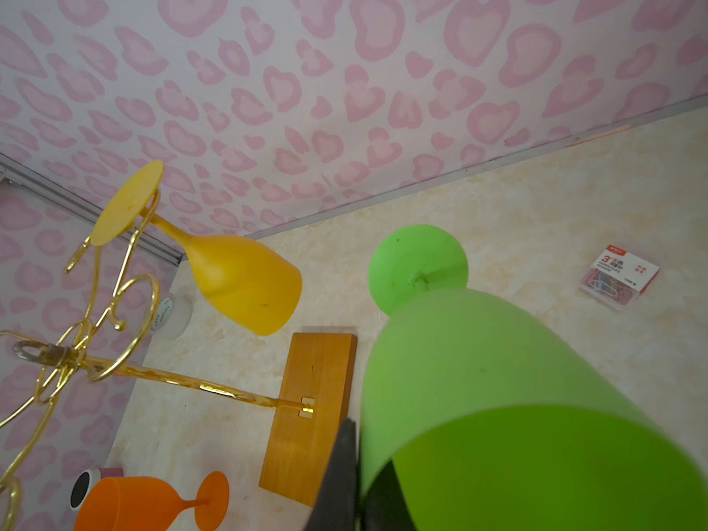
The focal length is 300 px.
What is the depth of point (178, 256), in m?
0.91
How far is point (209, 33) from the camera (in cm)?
39.4
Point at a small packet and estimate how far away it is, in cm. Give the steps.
Location: (621, 275)
Endpoints: (601, 301), (634, 255)
Apparent size = √((634 - 601)² + (301 - 255)²) = 57 px
Physical size ≈ 5.8 cm
Distance from the camera = focal length × physical size / apparent size = 300 × 5.8 / 57 = 30.5 cm
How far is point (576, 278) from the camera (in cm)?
36.3
